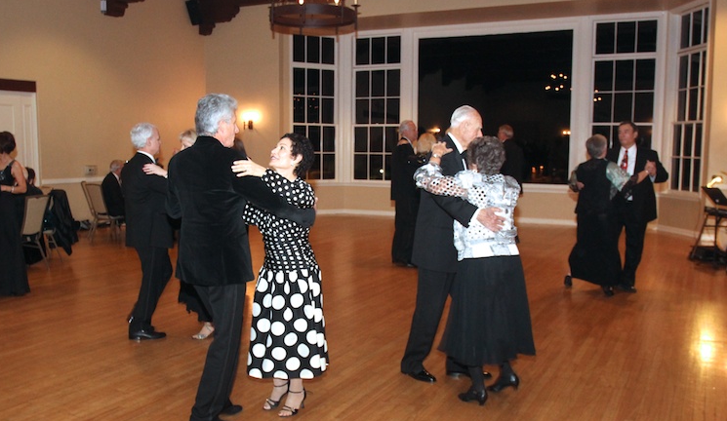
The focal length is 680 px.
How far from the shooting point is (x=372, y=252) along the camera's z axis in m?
8.80

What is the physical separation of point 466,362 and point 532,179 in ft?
30.0

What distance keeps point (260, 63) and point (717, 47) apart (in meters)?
7.66

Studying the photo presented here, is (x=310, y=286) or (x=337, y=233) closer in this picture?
(x=310, y=286)

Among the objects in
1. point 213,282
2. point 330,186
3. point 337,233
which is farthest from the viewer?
point 330,186

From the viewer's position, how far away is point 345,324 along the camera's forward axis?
535 cm

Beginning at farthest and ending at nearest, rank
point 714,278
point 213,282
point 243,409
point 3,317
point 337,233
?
point 337,233, point 714,278, point 3,317, point 243,409, point 213,282

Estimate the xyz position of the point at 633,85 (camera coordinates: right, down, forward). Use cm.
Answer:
(450, -209, 1144)

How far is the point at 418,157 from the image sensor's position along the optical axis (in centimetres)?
674

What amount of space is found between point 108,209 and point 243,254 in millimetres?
7327

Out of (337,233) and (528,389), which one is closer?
(528,389)

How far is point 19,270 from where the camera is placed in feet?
20.5

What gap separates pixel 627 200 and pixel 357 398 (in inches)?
153

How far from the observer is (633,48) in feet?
37.2

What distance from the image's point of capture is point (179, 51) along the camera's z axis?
12.7m

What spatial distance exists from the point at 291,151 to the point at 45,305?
380cm

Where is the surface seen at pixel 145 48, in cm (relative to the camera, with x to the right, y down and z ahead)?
(-384, -287, 1200)

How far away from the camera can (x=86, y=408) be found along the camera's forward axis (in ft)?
11.8

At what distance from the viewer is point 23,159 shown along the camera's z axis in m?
9.95

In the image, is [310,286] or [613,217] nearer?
[310,286]

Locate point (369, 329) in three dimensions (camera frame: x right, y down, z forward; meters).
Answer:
(0.04, 0.91, 5.19)

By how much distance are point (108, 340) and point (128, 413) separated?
56.9 inches

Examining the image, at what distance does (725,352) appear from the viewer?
472 cm
